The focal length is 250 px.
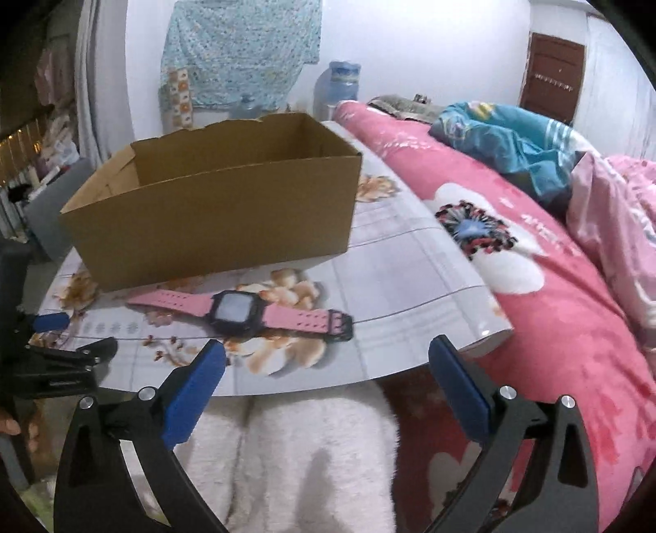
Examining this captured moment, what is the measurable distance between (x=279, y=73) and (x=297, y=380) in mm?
2227

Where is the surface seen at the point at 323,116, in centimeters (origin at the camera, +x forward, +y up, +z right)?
(185.0, 131.3, -1.2)

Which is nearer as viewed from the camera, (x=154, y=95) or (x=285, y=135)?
(x=285, y=135)

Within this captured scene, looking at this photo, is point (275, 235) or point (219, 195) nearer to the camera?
point (219, 195)

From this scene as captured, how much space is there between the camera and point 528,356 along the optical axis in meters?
0.17

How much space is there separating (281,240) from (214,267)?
76 mm

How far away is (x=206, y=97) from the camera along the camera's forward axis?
5.168 feet

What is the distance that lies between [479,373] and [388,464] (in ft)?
0.46

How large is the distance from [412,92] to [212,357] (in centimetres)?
249.4

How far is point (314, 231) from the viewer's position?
253mm

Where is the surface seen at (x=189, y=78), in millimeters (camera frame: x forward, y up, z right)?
(1399, 1598, -1126)

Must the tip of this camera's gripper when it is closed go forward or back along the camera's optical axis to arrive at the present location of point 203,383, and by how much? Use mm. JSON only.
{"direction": "back", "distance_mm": 47}

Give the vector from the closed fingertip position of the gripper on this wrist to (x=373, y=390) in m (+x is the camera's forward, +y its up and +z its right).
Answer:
(0.050, -0.056, 0.037)

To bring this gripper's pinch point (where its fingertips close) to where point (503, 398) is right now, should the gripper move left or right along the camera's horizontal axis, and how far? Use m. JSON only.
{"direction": "right", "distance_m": 0.056}

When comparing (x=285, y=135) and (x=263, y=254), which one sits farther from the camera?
(x=285, y=135)

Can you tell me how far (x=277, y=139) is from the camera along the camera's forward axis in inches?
14.52

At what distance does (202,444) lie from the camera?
0.451ft

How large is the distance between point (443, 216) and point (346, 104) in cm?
76.4

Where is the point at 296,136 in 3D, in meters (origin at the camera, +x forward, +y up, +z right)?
(0.373, 0.223, -0.047)

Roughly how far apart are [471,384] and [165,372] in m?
0.21

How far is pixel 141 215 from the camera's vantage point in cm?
17.3

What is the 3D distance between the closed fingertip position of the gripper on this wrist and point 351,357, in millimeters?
74

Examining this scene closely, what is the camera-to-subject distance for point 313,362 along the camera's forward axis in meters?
0.19

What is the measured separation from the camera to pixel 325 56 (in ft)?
4.94

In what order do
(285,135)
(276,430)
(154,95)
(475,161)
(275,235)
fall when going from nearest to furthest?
(276,430), (275,235), (285,135), (475,161), (154,95)

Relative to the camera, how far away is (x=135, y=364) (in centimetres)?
16.6

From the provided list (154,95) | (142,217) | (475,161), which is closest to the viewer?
(142,217)
